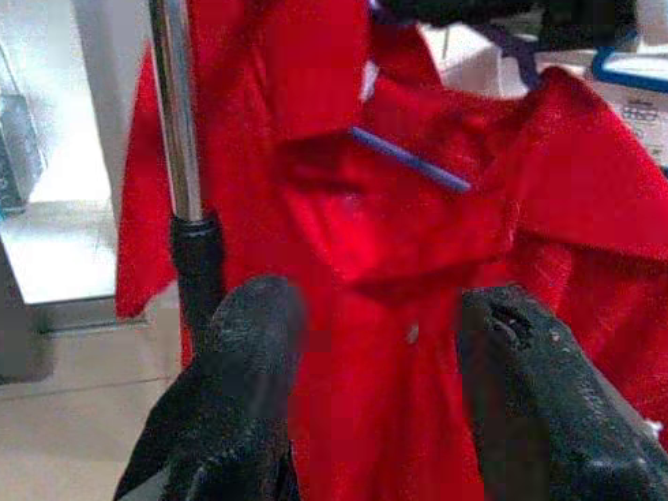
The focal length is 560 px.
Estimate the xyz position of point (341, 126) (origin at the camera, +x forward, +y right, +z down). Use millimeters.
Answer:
(287, 4, -63)

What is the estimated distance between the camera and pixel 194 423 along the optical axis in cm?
6.4

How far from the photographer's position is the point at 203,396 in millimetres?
68

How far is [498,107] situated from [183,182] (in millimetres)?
164

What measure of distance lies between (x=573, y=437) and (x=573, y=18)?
18.5cm

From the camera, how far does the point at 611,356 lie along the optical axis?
10.67 inches

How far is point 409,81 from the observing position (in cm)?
29.4

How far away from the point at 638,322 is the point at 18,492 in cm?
104.2

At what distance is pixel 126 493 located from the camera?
6.0 centimetres

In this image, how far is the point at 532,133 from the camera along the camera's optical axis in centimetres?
25.2

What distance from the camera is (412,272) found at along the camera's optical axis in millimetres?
313

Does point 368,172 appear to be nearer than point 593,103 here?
No

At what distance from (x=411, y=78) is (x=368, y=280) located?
11.5cm

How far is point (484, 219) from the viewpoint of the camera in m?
0.276

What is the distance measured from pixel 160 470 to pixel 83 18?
106.2cm

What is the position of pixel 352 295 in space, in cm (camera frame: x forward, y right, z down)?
(33.2, 1.1, 2.7)

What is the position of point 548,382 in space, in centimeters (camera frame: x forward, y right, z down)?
(6.8, 2.7, 1.6)

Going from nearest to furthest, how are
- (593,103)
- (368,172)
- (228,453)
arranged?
(228,453)
(593,103)
(368,172)

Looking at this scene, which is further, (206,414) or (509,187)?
(509,187)

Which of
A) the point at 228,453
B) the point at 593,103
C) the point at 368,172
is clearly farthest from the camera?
the point at 368,172

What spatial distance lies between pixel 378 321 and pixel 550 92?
0.162 meters

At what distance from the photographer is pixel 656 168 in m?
0.235

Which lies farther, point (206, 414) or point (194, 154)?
point (194, 154)
